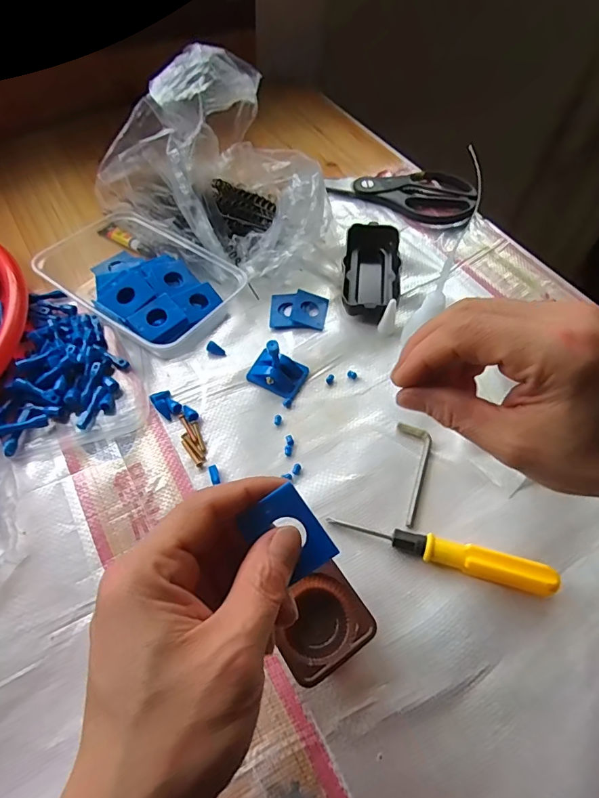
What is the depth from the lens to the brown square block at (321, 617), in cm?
27.0
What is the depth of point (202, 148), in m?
0.36
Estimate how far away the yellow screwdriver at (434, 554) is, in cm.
29.4
